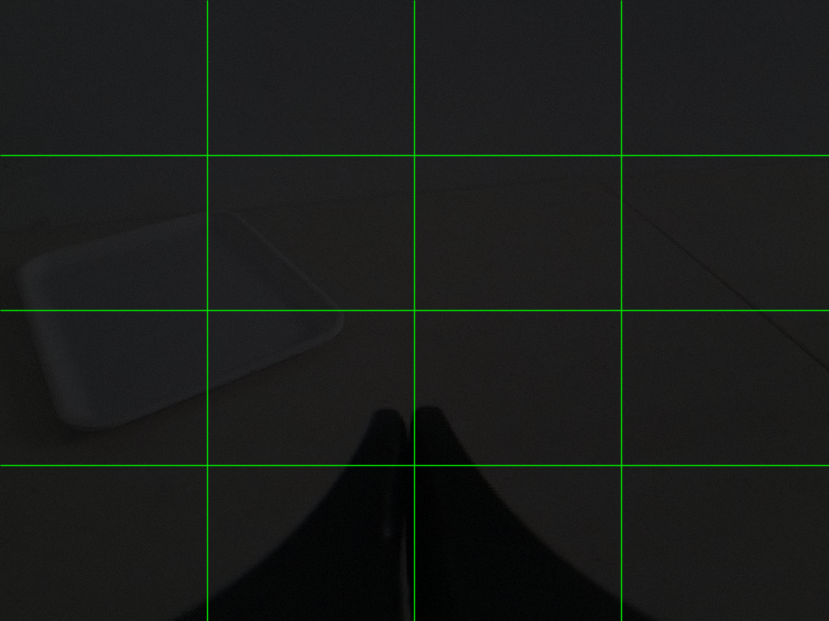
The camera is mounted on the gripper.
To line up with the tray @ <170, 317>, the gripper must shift left.
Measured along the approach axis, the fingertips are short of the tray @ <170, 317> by 35.9 cm.
